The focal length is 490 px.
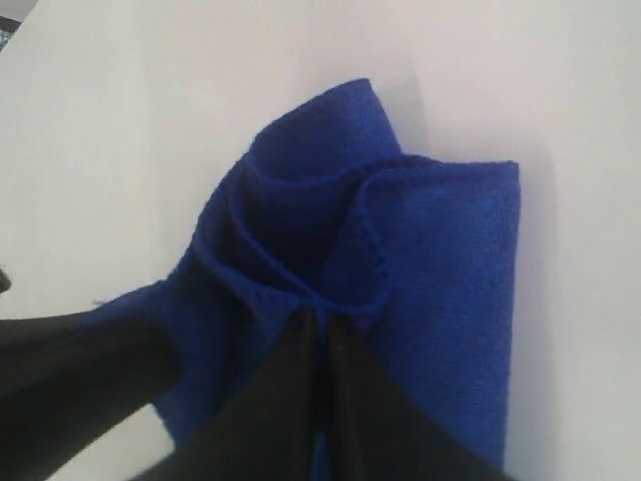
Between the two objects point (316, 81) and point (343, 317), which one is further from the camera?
point (316, 81)

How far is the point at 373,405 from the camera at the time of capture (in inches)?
3.05

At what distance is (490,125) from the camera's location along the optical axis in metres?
0.147

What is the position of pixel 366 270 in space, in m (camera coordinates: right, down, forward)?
(0.014, 0.015, 0.144)

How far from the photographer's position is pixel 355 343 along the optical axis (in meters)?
0.098

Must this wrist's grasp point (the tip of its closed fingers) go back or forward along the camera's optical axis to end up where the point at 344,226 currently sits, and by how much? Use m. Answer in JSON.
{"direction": "forward", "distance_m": 0.030}

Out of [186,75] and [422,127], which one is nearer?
[422,127]

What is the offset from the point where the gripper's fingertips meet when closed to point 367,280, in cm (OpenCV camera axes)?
(1.4, -1.4, 2.3)

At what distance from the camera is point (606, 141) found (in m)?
0.127

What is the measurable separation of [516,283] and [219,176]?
0.141 m

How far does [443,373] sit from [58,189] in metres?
0.310

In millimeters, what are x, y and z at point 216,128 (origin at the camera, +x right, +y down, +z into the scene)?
(-48, -42, 232)

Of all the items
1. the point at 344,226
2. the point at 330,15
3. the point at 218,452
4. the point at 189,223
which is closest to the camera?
the point at 218,452

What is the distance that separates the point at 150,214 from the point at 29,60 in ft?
0.735

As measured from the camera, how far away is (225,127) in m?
0.228

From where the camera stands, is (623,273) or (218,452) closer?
(218,452)

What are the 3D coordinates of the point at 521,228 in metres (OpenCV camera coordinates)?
(0.057, 0.003, 0.140)

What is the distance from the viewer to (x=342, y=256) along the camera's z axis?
0.494ft

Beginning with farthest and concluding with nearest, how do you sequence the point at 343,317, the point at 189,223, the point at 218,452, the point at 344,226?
1. the point at 189,223
2. the point at 344,226
3. the point at 343,317
4. the point at 218,452

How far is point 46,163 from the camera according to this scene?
1.187 ft

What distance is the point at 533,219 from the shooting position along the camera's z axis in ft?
0.453

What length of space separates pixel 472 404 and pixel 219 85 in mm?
175

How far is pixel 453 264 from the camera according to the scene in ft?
0.443

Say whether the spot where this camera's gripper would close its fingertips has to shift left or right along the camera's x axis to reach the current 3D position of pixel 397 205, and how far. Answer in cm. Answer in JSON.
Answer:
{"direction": "right", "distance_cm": 2.4}

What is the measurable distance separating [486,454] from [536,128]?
0.087 meters

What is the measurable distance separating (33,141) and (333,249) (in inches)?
12.76

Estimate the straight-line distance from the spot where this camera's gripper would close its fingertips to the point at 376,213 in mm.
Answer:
46
